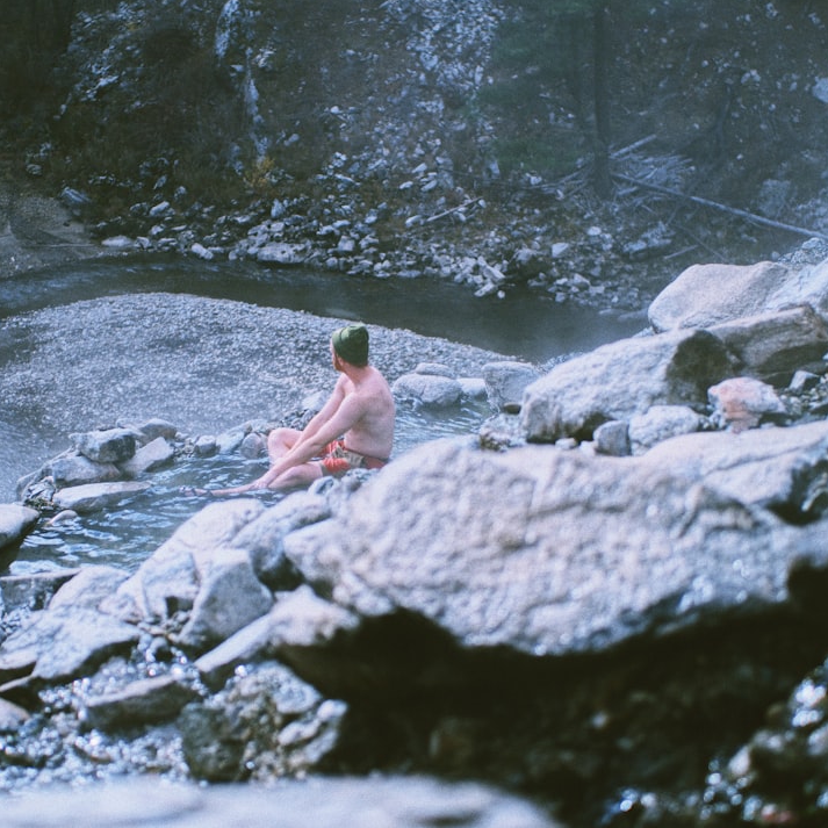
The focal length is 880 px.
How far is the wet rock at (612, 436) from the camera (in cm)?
487.5
